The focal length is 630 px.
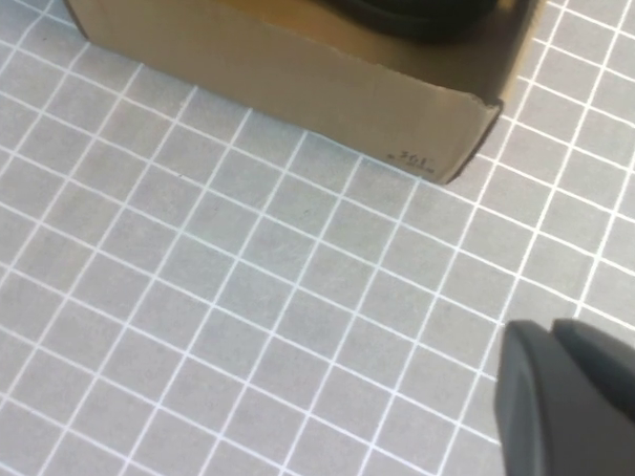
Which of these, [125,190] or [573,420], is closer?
[573,420]

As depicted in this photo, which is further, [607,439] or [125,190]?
[125,190]

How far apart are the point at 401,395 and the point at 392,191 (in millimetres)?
154

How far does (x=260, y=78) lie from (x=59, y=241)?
0.190 metres

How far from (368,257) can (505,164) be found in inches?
5.22

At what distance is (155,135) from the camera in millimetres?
492

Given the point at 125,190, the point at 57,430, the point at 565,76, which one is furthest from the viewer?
the point at 565,76

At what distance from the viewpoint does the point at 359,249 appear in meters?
0.473

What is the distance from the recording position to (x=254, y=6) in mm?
528

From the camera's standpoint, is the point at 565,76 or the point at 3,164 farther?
the point at 565,76

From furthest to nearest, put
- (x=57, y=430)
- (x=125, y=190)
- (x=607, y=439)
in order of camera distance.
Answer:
(x=125, y=190) → (x=57, y=430) → (x=607, y=439)

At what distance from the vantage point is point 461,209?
19.13 inches

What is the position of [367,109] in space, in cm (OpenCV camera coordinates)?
(3.3, -8.5, 42.2)

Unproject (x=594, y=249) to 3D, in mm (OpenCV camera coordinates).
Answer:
(207, 8, 480)

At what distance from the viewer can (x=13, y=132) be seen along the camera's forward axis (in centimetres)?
48.7

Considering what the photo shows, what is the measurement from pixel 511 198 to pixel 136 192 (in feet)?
0.938

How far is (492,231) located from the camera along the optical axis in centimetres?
48.2

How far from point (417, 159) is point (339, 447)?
0.211 metres

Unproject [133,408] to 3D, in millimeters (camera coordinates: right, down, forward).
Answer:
(-126, 117, 430)

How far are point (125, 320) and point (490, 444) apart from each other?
268 millimetres

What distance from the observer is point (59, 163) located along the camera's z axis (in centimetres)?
48.1

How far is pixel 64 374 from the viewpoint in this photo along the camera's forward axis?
0.434 metres

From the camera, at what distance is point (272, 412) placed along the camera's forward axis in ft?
1.422
